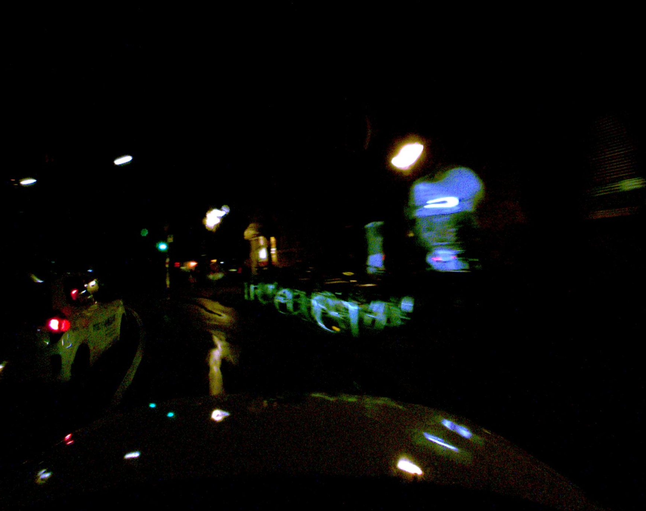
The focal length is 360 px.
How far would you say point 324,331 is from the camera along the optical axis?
6630mm

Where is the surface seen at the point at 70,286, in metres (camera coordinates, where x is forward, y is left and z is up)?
(4.24, 3.24, -0.40)

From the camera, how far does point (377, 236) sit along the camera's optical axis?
560 inches

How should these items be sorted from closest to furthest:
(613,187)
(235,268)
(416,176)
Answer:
(613,187)
(416,176)
(235,268)

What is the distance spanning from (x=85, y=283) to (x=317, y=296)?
169 inches

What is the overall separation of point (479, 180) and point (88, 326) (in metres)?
9.61

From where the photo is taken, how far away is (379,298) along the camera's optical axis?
6.25 meters

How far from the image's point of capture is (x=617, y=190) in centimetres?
753

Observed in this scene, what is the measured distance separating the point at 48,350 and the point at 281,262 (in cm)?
1591

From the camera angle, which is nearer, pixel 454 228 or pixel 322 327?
pixel 322 327

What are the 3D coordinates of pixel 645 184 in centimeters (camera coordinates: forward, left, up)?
(686, -534, 117)

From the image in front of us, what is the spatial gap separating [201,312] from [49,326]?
22.3ft

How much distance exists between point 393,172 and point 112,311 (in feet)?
33.6

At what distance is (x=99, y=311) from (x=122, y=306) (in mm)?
1075

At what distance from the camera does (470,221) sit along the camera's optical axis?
10403 mm

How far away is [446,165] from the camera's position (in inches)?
443

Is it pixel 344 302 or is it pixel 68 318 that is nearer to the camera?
pixel 68 318

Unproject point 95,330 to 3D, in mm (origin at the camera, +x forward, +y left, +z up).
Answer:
(4406, 3018, -987)

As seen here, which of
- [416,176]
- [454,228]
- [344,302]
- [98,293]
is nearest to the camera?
[98,293]

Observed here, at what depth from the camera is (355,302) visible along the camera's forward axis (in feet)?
21.5

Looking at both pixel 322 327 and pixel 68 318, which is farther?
pixel 322 327

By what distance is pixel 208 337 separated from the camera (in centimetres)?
695

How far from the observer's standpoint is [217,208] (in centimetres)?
5812
